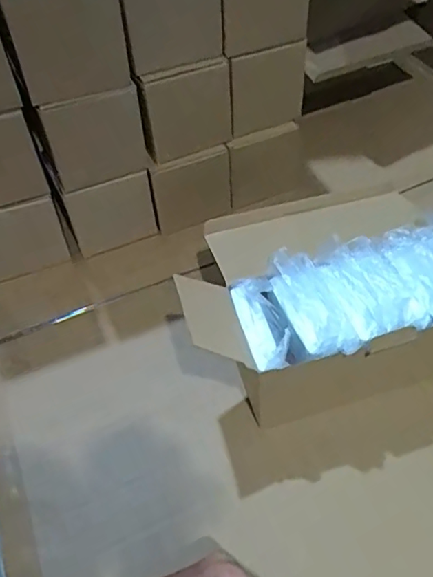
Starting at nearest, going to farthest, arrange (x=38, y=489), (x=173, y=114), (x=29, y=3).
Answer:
(x=29, y=3), (x=38, y=489), (x=173, y=114)

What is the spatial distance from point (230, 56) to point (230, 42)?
14 mm

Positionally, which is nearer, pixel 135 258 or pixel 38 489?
pixel 38 489

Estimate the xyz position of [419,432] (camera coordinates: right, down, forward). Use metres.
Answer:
(0.177, 0.125, 0.457)

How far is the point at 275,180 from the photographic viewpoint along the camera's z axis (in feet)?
2.100

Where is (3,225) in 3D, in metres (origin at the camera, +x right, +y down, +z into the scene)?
(-0.215, -0.065, 0.549)

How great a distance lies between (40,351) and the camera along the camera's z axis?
54.5 cm

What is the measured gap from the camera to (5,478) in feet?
1.518

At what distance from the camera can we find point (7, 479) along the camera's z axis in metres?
0.463

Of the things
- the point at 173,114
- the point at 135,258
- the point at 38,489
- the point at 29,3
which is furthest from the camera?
the point at 135,258

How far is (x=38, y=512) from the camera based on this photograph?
0.447 meters

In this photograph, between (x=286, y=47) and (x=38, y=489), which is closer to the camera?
(x=38, y=489)

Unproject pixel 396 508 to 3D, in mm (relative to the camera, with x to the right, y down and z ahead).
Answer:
(142, 173, 418)

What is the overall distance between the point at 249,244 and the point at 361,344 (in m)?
0.194

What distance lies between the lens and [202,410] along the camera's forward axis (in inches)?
19.25

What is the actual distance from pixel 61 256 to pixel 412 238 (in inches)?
14.89

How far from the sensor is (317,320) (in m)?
0.422

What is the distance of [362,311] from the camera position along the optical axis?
42.6cm

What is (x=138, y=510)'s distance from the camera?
0.442m

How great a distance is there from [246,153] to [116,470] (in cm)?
36.0

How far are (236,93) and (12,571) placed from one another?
0.472 metres

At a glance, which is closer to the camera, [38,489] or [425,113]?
[38,489]

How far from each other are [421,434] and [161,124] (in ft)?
1.270
